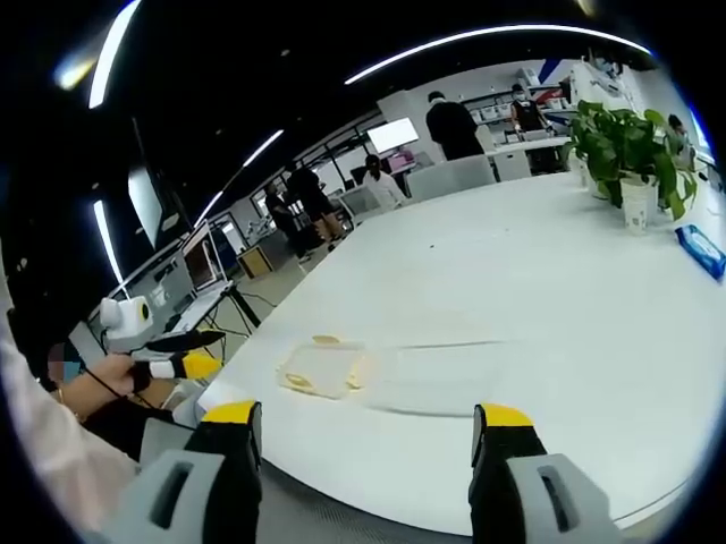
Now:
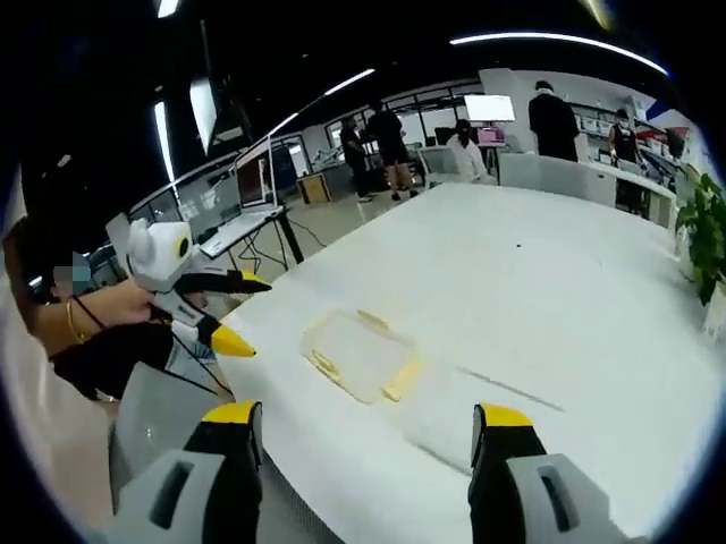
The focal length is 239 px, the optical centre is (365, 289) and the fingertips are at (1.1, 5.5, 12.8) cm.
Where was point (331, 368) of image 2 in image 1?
[305, 383]
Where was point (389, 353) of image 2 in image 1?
[346, 358]
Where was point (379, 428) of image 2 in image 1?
[352, 411]
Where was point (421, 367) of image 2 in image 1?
[373, 358]
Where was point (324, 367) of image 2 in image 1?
[299, 385]
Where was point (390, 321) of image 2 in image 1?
[339, 335]
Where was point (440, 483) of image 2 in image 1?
[408, 431]
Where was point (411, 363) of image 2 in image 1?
[364, 357]
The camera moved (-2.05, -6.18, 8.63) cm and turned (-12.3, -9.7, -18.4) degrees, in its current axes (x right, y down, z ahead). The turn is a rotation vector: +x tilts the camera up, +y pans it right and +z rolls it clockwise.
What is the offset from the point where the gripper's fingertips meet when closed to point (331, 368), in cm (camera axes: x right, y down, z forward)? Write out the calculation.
In image 1: (305, 383)
Lens distortion: small
Without the rotation = (305, 383) rotated by (12.3, 9.7, 18.4) degrees = (332, 311)
Disparity in y = 311 - 368 = -57 px
Pixels from centre = 311 - 289 = 22 px
Depth = (focal length * move down - pixels from centre * move ahead) / disparity = (239 * (-6.18) - 22 * 8.63) / (-57) = (-1477.02 - 189.86) / (-57) = -1666.88 / (-57) = 29.2 cm
Right of the camera ~ -4.3 cm
Down from the camera ~ 10.2 cm
From the fingertips = (right, down, depth) - fingertips = (-4.3, 10.2, 29.2) - (1.1, 5.5, 12.8) = (-5.4, 4.7, 16.4) cm
Is that point where the fingertips would close? no
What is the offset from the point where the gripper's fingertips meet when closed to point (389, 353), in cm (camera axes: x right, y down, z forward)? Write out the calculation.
In image 1: (346, 358)
Lens distortion: small
Without the rotation = (346, 358) rotated by (12.3, 9.7, 18.4) degrees = (374, 303)
Disparity in y = 303 - 353 = -50 px
Pixels from centre = 303 - 289 = 14 px
Depth = (focal length * move down - pixels from centre * move ahead) / disparity = (239 * (-6.18) - 14 * 8.63) / (-50) = (-1477.02 - 120.82) / (-50) = -1597.84 / (-50) = 32.0 cm
Right of the camera ~ 3.4 cm
Down from the camera ~ 8.8 cm
From the fingertips = (right, down, depth) - fingertips = (3.4, 8.8, 32.0) - (1.1, 5.5, 12.8) = (2.3, 3.3, 19.2) cm
Is that point where the fingertips would close? no
